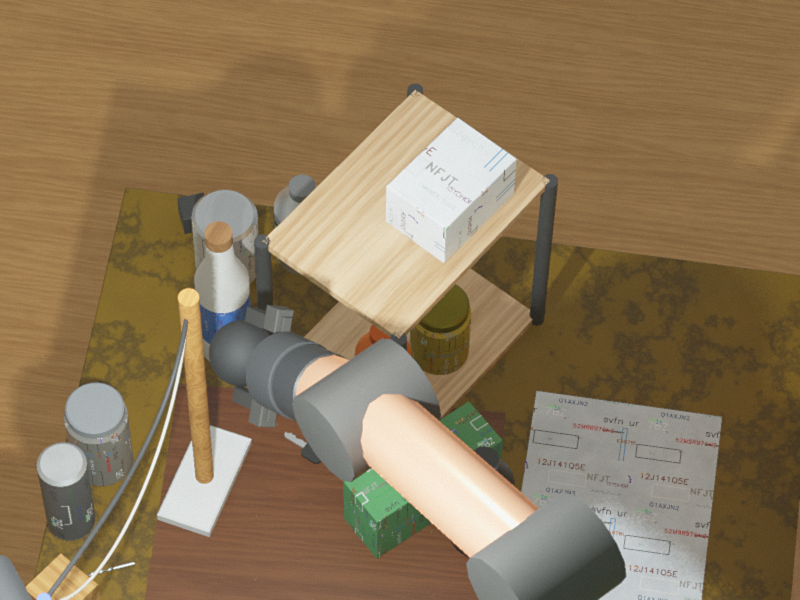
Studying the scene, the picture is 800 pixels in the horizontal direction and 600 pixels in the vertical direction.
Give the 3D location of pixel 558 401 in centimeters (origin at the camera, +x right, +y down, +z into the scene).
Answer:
(17.8, 11.4, 341.9)

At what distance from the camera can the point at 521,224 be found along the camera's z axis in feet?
14.296

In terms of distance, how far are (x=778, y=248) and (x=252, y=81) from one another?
81.2 cm

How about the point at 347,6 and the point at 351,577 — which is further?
the point at 347,6

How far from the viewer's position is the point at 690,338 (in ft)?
11.366

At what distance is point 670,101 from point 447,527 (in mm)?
1877

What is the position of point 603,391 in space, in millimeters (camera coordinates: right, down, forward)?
(230, 103, 3426)

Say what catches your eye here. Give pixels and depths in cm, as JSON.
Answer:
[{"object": "box", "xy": [450, 190], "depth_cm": 314.2}, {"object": "bottle", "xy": [220, 283], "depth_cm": 330.4}]

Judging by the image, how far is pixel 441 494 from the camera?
2.701m

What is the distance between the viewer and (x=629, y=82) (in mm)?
4491

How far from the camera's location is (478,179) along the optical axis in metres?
3.149

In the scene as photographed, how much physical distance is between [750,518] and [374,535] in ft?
1.379

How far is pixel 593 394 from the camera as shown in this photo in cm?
342.4

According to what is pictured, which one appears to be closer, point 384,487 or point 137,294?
point 384,487

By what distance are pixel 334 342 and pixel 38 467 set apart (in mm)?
403

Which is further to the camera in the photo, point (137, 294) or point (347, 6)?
point (347, 6)

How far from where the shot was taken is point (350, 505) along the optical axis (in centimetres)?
328.7

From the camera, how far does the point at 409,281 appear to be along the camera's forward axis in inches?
124.52
